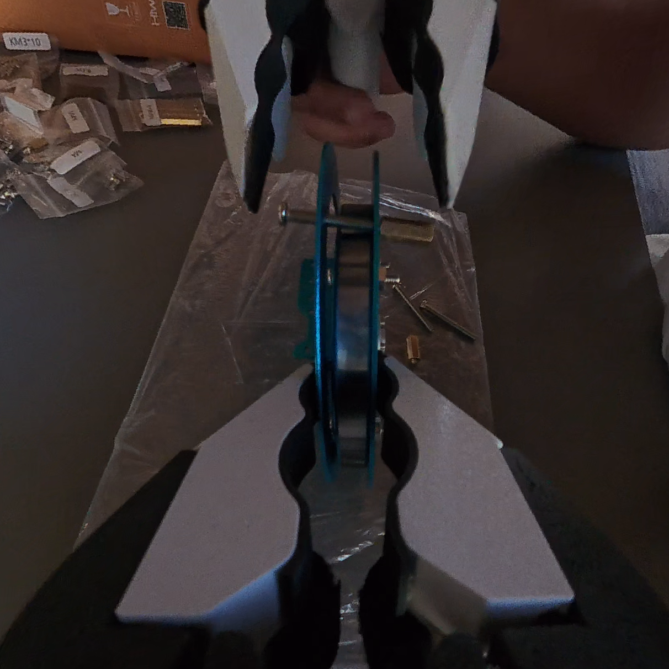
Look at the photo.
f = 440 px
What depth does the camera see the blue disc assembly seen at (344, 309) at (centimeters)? Maybe 12.5 centimeters.
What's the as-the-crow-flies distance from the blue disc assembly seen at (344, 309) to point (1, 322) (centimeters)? It comes to 19.7 centimeters.
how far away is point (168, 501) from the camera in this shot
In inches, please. Estimated at 3.1 inches.
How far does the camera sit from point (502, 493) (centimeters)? Roughly 7.8 centimeters.
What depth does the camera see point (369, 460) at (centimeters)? I'd estimate 13.0 centimeters.
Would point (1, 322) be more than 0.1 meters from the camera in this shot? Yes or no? yes
